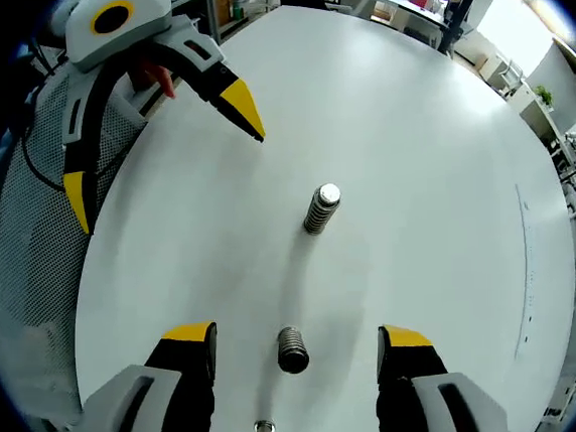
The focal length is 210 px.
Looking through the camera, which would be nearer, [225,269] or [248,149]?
[225,269]

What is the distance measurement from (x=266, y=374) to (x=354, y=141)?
228mm

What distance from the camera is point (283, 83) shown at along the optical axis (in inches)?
9.21

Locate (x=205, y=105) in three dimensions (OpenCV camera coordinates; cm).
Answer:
(-9.7, -13.2, 21.6)

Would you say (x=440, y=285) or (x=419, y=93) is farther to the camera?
(x=419, y=93)

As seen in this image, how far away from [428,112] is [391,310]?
0.916ft

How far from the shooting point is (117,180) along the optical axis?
0.18 meters

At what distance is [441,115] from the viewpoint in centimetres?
24.3

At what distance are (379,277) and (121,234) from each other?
238 mm

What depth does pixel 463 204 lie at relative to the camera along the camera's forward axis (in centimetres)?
19.0

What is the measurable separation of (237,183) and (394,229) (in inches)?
5.70

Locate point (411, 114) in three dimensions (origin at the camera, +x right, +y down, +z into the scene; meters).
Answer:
(0.167, -0.140, 0.232)

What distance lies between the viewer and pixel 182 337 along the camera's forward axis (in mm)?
78

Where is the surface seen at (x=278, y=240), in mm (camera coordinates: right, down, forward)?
(-7, 19, 167)

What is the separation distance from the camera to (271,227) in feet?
0.56

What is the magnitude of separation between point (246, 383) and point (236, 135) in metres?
0.22

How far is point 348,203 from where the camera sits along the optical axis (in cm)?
18.0

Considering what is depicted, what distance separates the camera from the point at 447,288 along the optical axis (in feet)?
0.52

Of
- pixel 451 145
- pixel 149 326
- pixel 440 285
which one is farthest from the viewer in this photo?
pixel 451 145

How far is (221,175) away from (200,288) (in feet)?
0.32

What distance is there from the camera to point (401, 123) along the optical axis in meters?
0.22

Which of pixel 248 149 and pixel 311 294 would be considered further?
pixel 248 149

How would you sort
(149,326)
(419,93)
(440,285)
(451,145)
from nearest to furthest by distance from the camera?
(149,326)
(440,285)
(451,145)
(419,93)
